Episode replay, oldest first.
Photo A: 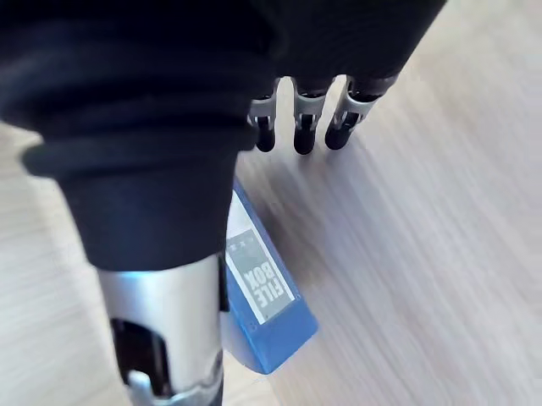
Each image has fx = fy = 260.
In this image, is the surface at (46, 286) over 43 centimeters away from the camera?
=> no
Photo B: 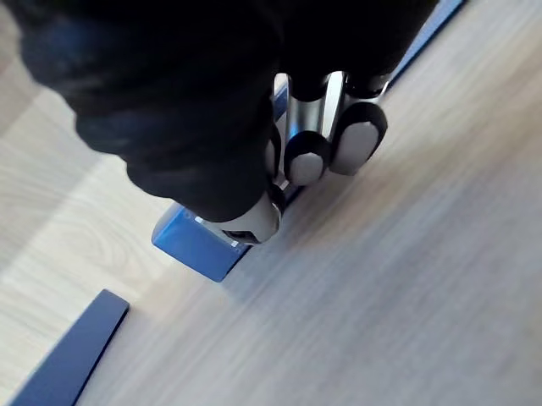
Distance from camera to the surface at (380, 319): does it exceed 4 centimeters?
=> yes
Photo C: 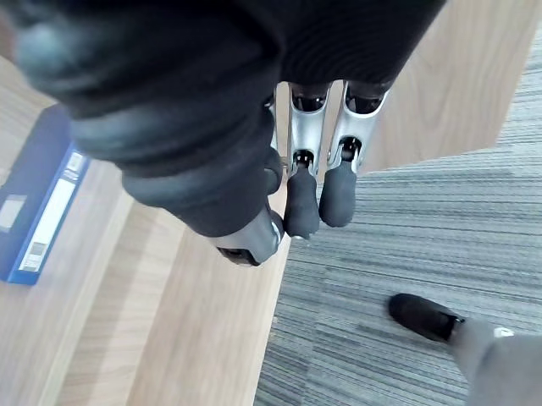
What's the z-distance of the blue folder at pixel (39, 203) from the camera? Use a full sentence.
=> The depth of the blue folder at pixel (39, 203) is 31.3 centimeters.
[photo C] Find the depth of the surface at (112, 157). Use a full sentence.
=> The estimated depth of the surface at (112, 157) from the camera is 6.8 centimeters.
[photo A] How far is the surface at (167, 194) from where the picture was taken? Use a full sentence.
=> Looking through the camera, the surface at (167, 194) is about 5.4 centimeters away.
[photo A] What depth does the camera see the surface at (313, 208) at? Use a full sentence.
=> The surface at (313, 208) appears at a camera distance of 19.3 centimeters.
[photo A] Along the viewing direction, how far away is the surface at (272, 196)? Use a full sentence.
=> From where the picture was taken, the surface at (272, 196) is about 21.4 centimeters away.
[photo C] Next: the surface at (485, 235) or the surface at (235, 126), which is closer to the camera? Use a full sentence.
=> Comparing how far the surface at (485, 235) and the surface at (235, 126) are from the camera, the nearer is the surface at (235, 126).
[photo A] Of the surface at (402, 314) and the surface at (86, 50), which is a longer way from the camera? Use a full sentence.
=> Ranking the surface at (402, 314) and the surface at (86, 50) by depth, the farther comes out as the surface at (402, 314).
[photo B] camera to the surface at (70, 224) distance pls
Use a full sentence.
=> The distance between the camera and the surface at (70, 224) comes out to 35.4 centimeters.
